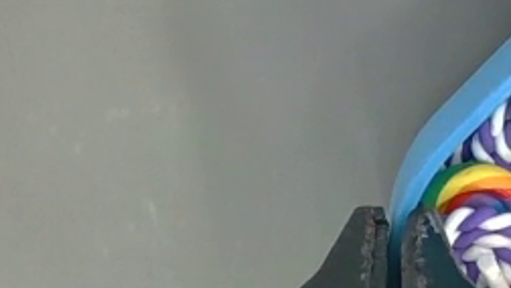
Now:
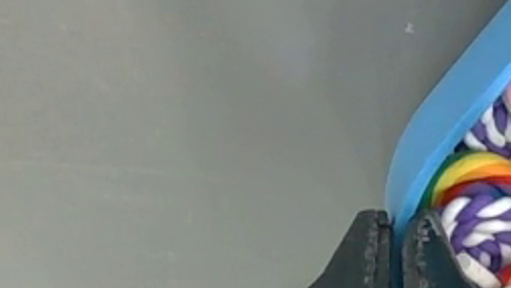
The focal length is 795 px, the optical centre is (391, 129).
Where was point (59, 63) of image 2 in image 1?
[107, 275]
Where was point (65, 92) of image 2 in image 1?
out of view
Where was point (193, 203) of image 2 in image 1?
out of view
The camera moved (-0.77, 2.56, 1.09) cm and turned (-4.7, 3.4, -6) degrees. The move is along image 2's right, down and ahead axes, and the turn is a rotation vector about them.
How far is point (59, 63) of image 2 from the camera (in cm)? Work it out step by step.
In image 1: (107, 275)
Lens distortion: small
Corrected for the turn = (107, 275) rotated by (4.7, -3.4, 6) degrees = (45, 178)
Shift in y = 178 - 63 = 115 px
Pixels from centre = 178 - 129 = 49 px
Depth = (focal length * move down - pixels from centre * move ahead) / shift = (795 * 2.56 - 49 * 1.09) / 115 = (2035.2 - 53.41) / 115 = 1981.79 / 115 = 17.2 cm
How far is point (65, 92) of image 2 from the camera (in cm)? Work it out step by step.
In image 1: out of view, so can't triangulate
Estimated depth ≈ 17.3 cm
